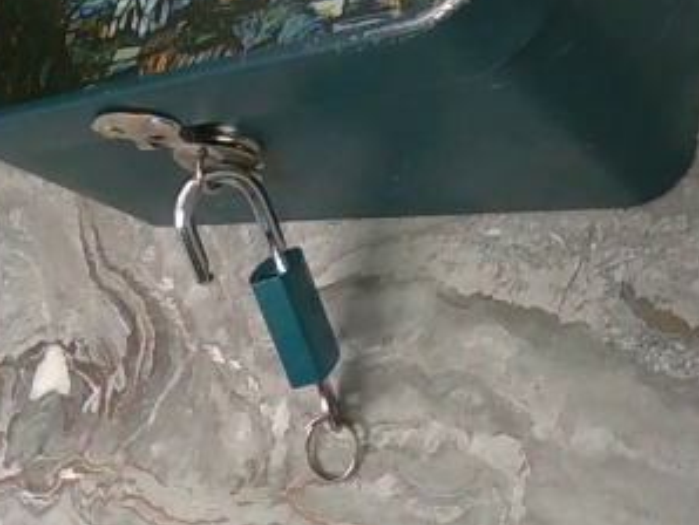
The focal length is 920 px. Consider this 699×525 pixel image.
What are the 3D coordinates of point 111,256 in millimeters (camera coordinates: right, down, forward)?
(-75, -2, 287)

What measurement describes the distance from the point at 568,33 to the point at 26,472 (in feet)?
0.721

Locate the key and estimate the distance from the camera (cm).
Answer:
(334, 444), 20.7 cm

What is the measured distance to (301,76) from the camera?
0.476 feet

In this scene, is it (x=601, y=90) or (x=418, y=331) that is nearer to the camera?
(x=601, y=90)

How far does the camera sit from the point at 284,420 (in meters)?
0.219

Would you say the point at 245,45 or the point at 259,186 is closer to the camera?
the point at 245,45

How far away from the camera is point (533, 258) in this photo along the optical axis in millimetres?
190

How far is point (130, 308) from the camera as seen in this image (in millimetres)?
273

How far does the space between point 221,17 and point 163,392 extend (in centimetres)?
12.8

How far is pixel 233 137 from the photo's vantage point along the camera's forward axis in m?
0.184

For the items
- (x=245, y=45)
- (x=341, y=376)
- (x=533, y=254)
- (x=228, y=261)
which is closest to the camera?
(x=245, y=45)

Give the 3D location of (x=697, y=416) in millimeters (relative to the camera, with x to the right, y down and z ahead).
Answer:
(60, 27, 159)

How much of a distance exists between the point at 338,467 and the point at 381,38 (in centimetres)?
10.8

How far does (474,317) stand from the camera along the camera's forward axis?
0.194 meters

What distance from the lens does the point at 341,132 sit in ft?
0.552

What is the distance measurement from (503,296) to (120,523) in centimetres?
12.6

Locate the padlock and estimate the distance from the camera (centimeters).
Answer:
(296, 319), 18.5 centimeters

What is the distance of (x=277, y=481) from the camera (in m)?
0.214
